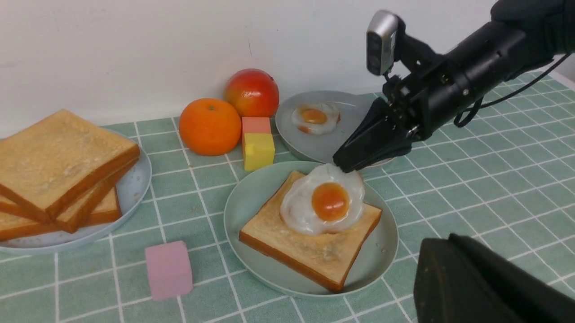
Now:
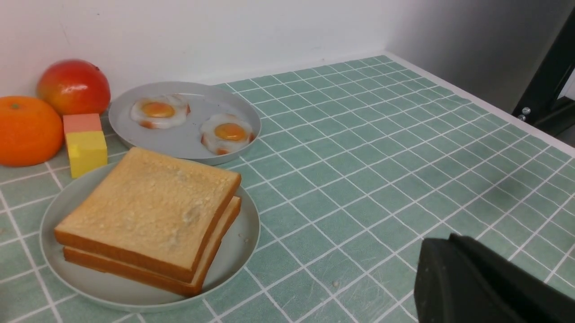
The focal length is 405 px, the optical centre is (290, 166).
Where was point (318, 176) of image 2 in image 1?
[457, 199]
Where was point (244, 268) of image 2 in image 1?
[381, 277]
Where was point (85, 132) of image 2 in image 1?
[258, 133]
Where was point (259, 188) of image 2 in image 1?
[397, 202]
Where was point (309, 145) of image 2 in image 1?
[451, 164]
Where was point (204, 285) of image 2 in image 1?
[345, 284]
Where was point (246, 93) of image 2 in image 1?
hidden
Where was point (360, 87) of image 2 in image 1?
[512, 106]
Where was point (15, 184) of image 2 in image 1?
[204, 170]
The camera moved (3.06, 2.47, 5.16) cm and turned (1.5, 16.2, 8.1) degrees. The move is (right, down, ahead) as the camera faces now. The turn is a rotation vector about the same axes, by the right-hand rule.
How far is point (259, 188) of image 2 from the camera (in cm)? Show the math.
Match in image 1: (397, 202)
Lens distortion: small
Without the rotation = (397, 202) rotated by (-1.5, -16.2, -8.1) degrees = (285, 204)
Shift in x = 285 − 259 = 26 px
Pixels from centre = 285 − 290 = -5 px
Depth = (focal length × move right − pixels from centre × move ahead) ÷ shift = (405 × 3.06 − (-5) × 5.16) ÷ 26 = (1239.3 − (-25.8)) ÷ 26 = 1265.1 ÷ 26 = 48.7 cm
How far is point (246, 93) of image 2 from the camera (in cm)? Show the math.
Match in image 1: hidden, so can't triangulate
Depth by eye ≈ 70.1 cm
